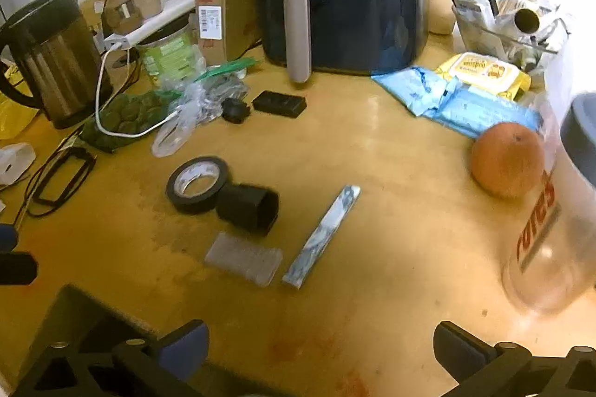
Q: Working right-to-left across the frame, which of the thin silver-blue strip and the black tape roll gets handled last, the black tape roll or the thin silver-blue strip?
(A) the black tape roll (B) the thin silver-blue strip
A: A
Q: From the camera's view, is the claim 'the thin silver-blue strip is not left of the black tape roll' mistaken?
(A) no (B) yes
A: A
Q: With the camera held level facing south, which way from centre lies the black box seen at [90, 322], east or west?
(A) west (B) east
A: B
